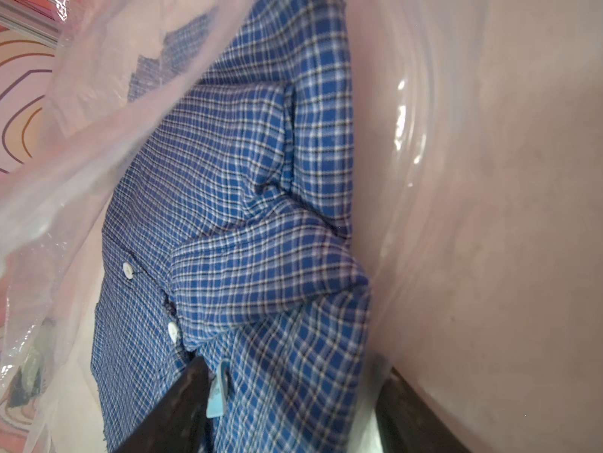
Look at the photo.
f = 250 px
Distance from the fingertips to the blue plaid shirt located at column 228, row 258: six centimetres.
